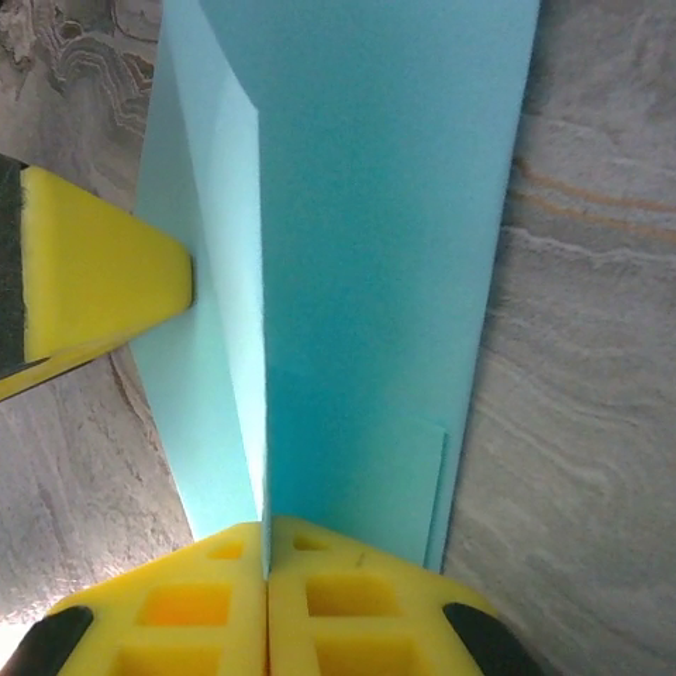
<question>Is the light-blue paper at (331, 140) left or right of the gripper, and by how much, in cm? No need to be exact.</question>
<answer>right by 1</answer>
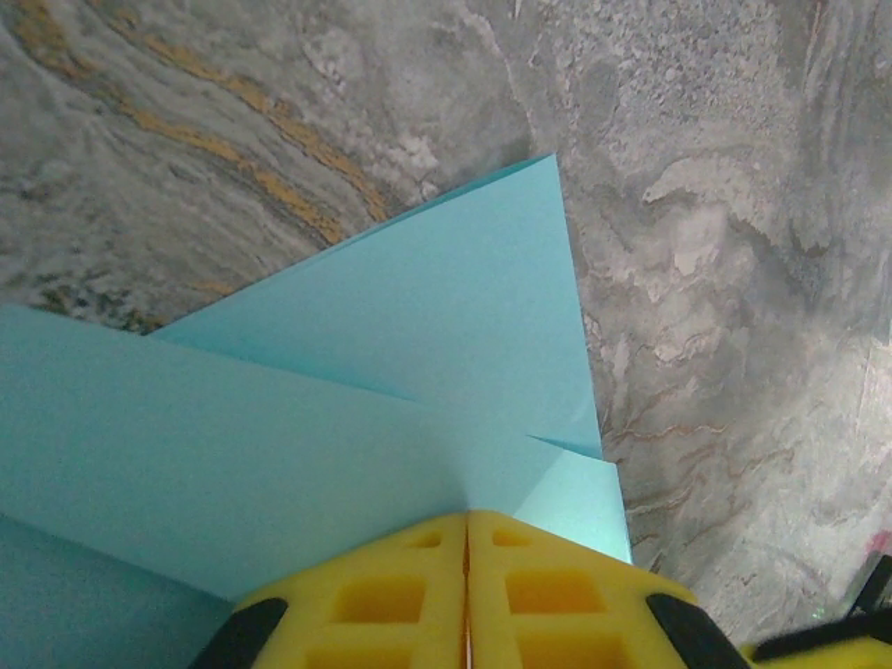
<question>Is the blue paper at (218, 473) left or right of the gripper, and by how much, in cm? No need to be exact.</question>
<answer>left by 3</answer>
